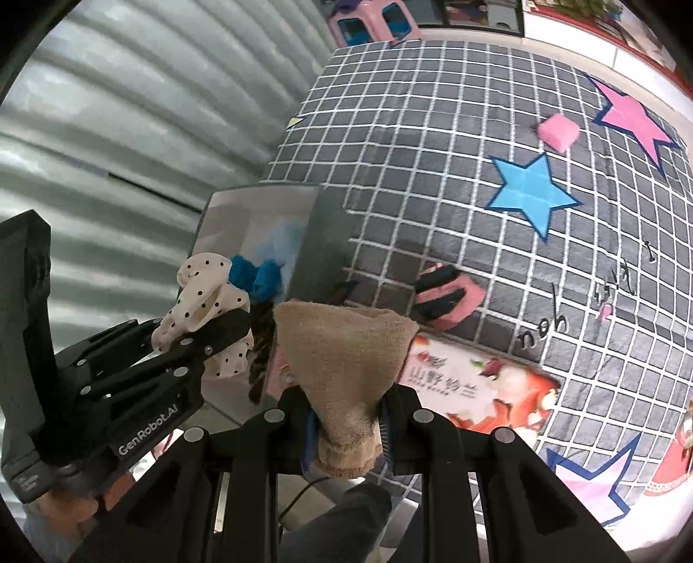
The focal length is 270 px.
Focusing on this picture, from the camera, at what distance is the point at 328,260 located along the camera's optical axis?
0.309 metres

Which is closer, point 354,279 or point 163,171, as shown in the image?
point 354,279

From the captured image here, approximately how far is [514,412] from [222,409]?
1.017ft

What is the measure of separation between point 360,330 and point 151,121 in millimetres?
888

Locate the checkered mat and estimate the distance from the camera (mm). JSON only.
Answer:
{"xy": [433, 152], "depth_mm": 311}

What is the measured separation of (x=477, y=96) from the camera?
0.952 feet

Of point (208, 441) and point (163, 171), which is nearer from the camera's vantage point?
point (208, 441)

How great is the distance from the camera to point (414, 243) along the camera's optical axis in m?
0.307

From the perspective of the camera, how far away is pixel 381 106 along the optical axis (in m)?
0.354

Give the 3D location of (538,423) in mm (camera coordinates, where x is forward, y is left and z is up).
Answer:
(172, -166, -112)

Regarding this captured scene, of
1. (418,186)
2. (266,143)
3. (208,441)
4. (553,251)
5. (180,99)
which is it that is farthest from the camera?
(266,143)

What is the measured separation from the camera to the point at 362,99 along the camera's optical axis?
0.370 metres

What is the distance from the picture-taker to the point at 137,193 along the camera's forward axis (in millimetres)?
561

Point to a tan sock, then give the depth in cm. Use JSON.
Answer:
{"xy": [347, 347], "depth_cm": 8.3}

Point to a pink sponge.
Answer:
(558, 132)

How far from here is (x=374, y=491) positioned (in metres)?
0.479

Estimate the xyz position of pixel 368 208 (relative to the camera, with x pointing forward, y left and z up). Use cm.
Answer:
(33.7, -2.5, 11.6)

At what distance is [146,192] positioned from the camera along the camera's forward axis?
582 mm

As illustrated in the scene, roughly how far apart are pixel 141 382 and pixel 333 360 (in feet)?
0.297

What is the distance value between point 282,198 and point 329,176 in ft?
0.301
